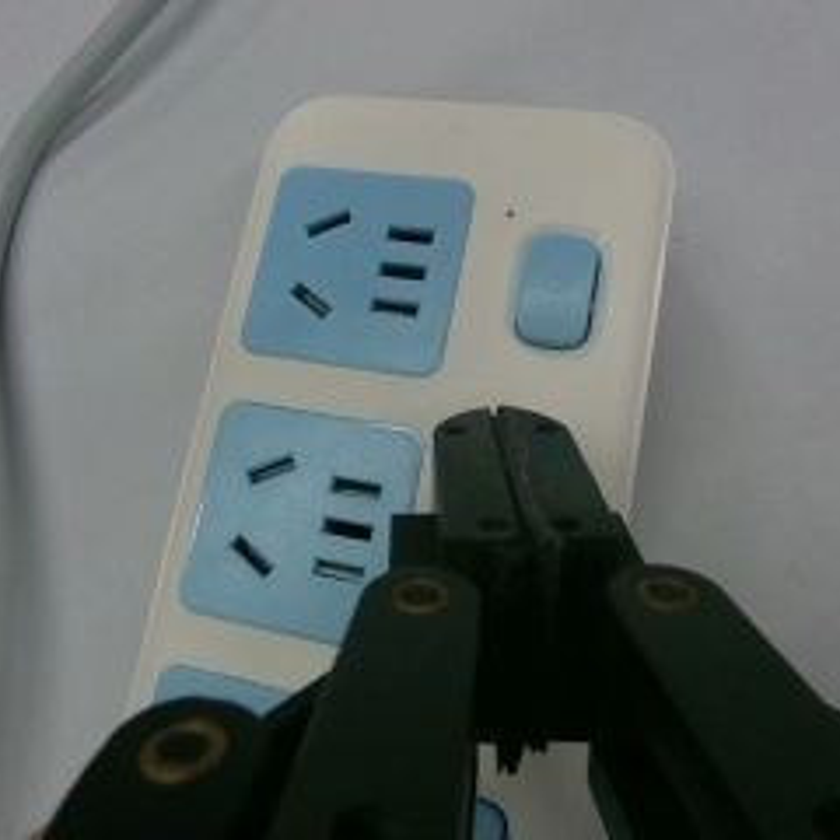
longest side of the blue switch @ 558,292: 19mm
strip pixel: 463,159
